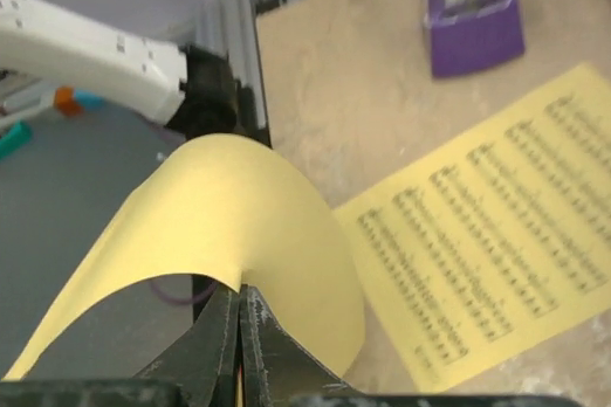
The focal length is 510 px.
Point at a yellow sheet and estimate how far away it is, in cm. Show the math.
Position in the image: (564, 207)
Endpoints: (488, 121), (587, 317)
Size in pixels = sqrt((587 - 488)^2 + (317 - 121)^2) = 220 px
Physical size ≈ 20.9 cm
Distance = focal length * physical size / size in pixels = 510 * 20.9 / 220 = 48.5 cm
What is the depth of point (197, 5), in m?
0.768
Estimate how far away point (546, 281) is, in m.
0.433
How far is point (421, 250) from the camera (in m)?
0.489
